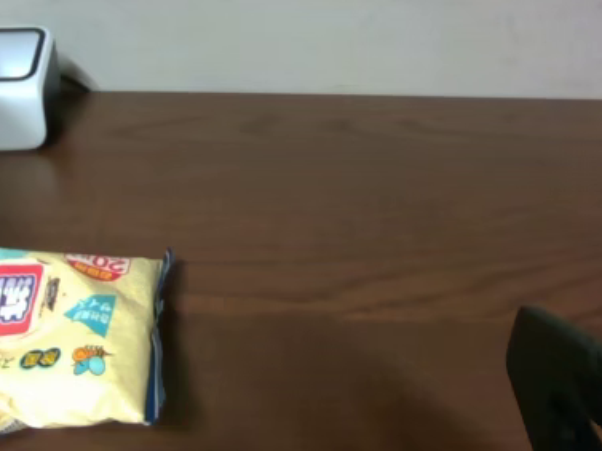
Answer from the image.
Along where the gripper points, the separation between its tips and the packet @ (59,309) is 5.3in.
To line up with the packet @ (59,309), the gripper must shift left.
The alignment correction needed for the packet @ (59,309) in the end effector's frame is 3.5in to the left and 3.9in down.
